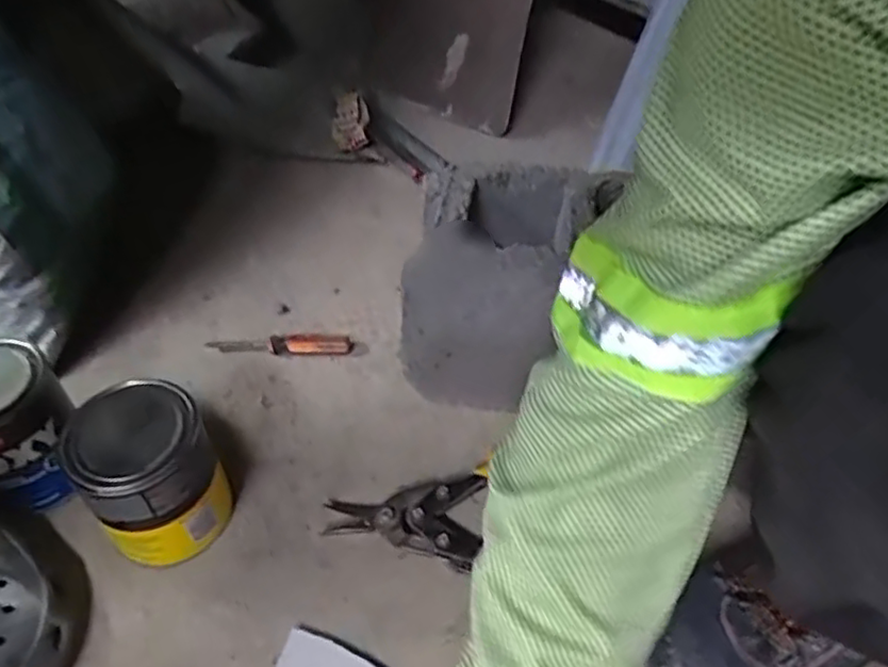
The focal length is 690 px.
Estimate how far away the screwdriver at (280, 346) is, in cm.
73.5
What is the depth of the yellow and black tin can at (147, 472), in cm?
57.2
